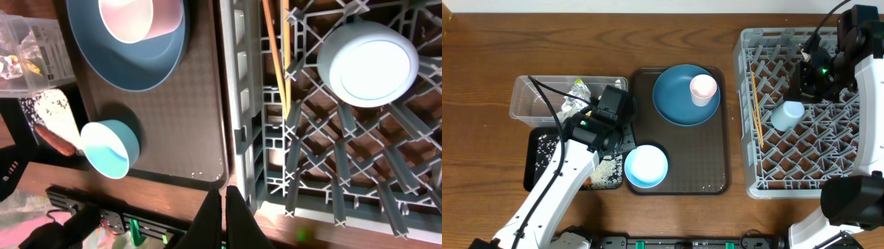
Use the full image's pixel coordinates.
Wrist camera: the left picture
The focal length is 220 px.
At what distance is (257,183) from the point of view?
33.5 centimetres

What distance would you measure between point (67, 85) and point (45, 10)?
5.55 inches

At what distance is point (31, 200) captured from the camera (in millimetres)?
935

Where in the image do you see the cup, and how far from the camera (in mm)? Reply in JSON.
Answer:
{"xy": [371, 62], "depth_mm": 161}

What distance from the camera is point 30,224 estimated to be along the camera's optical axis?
3.064 ft

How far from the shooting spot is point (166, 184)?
464 millimetres

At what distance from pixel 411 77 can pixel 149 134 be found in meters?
0.38

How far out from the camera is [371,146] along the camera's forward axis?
0.28m

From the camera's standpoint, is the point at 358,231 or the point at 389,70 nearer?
the point at 389,70

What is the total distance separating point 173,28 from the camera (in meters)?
0.30

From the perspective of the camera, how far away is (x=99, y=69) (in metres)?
0.35

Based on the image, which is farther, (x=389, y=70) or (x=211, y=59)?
(x=211, y=59)

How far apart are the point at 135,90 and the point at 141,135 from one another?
12.5cm

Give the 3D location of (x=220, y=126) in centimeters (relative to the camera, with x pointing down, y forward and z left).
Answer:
(0.5, 35.9, -0.2)

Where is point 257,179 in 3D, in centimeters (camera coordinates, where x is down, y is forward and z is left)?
(7.8, 31.0, -5.3)

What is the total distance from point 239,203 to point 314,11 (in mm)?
251

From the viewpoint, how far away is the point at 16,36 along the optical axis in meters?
0.34

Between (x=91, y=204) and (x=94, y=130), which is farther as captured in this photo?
(x=91, y=204)
